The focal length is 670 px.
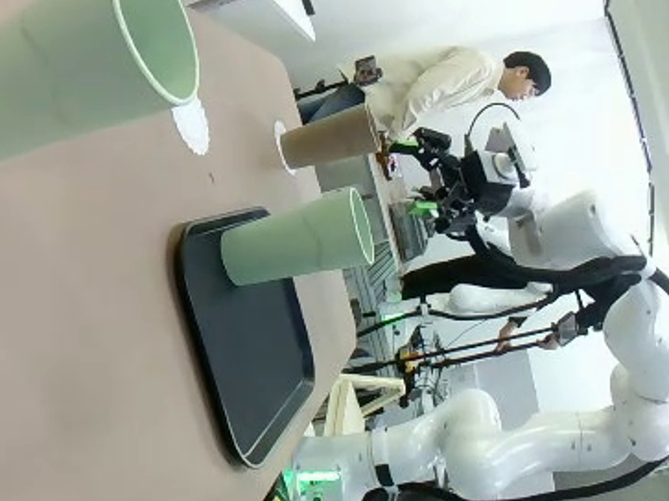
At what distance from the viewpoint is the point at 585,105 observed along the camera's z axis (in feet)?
13.43

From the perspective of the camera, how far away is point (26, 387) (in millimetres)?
374

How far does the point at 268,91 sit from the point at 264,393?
2.201 feet

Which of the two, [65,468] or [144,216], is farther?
[144,216]

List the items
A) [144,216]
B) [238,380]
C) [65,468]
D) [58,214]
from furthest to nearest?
[238,380], [144,216], [58,214], [65,468]

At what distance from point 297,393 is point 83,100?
67.8cm

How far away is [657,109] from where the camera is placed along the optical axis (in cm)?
417.2

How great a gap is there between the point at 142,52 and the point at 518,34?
4134 mm

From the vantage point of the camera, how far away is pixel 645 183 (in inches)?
162.78

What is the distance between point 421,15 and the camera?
12.781 ft

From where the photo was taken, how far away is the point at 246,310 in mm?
820

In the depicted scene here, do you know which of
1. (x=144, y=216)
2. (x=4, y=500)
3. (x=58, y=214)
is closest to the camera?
(x=4, y=500)

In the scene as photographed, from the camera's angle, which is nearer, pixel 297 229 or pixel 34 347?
pixel 34 347

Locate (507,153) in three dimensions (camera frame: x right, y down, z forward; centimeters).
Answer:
(24.6, -14.0, 92.5)

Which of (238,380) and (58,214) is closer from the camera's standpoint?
(58,214)

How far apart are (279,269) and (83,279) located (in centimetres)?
25.8

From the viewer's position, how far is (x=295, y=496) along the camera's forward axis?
1.00 meters

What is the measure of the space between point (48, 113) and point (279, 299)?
2.228 feet

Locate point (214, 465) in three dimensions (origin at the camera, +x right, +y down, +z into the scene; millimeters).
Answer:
(-114, 205, 610)

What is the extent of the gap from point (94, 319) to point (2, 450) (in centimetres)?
15.3

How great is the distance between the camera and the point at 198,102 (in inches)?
33.32

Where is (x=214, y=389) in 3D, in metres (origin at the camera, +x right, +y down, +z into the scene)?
(-0.118, 0.137, 0.643)

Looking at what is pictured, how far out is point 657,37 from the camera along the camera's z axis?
4.00m
